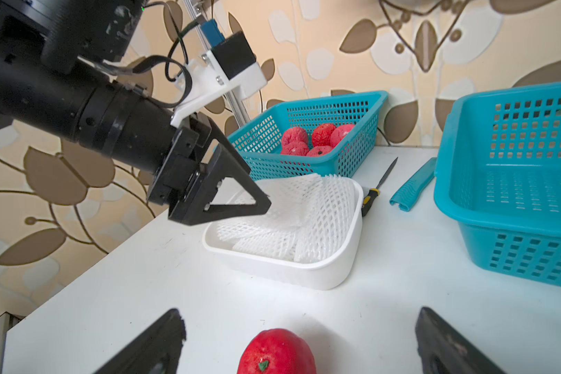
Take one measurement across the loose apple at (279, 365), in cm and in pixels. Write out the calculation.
Actual size: about 7.0 cm
Opposite edges: (238, 365), (315, 365)
Size in the image = 315 - 238 = 77 px
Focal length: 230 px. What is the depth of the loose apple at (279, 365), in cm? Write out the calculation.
Distance = focal length * actual size / size in the image = 230 * 7.0 / 77 = 20.9 cm
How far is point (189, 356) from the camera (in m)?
0.30
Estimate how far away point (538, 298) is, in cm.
22.3
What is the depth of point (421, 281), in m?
0.27
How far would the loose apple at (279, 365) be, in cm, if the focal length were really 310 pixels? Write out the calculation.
Distance = focal length * actual size / size in the image = 310 * 7.0 / 77 = 28.2 cm
